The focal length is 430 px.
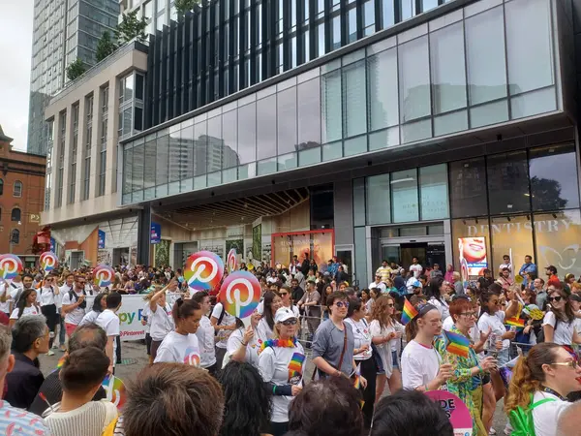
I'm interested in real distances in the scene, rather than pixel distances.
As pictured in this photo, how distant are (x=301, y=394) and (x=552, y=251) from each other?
17.1 m

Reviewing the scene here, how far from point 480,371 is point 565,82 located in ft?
49.0

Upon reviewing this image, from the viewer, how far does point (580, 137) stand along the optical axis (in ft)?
51.9

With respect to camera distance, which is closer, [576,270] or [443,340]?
[443,340]

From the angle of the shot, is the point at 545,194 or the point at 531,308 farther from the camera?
the point at 545,194

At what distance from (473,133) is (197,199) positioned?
19.2m

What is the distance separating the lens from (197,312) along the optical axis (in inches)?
175

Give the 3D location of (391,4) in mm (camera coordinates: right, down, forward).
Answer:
(4946, -10436, 21016)

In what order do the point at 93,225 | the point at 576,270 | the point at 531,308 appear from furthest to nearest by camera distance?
the point at 93,225, the point at 576,270, the point at 531,308

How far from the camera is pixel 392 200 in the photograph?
807 inches

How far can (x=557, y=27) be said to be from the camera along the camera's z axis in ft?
46.5

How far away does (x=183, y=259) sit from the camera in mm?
35625

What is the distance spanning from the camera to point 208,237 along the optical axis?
33875mm

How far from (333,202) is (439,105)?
26.8ft

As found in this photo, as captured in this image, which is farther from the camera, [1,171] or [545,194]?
[1,171]

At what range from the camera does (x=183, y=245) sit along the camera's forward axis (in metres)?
35.5

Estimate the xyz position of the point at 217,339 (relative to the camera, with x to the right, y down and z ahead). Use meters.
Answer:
(-1.18, 1.97, 6.96)

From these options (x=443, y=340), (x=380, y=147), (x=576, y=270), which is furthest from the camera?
(x=380, y=147)

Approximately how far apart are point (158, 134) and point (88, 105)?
1634 cm

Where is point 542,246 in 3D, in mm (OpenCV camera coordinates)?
(9643, 1092, 16438)

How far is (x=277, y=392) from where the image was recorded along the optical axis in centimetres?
378

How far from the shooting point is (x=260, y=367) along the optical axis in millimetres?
3973

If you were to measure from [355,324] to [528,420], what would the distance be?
3.08 m
